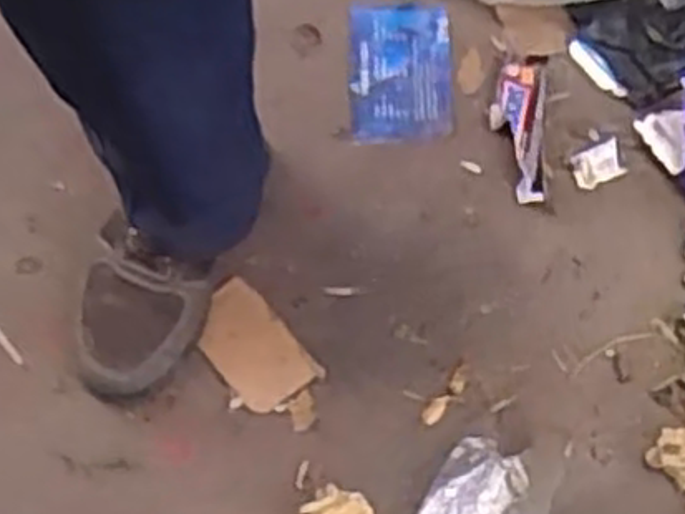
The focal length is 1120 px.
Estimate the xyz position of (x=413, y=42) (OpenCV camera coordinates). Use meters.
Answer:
(0.066, -0.191, 1.028)

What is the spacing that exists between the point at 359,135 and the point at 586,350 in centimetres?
27.8

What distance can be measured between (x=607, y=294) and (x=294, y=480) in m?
0.293

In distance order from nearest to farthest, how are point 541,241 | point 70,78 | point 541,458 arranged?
point 70,78
point 541,458
point 541,241

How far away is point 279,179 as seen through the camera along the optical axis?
0.968 metres

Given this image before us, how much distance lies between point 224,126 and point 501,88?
30.1 cm

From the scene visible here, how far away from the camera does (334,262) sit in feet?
3.031

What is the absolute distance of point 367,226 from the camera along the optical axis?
3.100 ft

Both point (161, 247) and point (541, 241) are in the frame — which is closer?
point (161, 247)

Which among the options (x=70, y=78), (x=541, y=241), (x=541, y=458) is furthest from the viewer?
(x=541, y=241)

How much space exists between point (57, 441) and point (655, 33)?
0.612 metres

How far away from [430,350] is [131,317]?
0.741ft

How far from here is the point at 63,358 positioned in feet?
2.908

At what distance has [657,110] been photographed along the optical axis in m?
0.974

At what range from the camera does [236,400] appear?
0.857m

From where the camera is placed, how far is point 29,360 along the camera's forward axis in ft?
2.911

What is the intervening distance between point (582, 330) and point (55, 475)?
413 mm

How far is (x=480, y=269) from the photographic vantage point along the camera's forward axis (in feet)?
3.013

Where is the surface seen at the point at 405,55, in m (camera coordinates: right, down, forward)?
(0.058, -0.178, 1.023)

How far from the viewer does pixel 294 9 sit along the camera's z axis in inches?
41.73

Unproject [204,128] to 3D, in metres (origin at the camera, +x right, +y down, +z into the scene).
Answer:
(-0.085, -0.079, 0.735)

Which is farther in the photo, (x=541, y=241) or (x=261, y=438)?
(x=541, y=241)
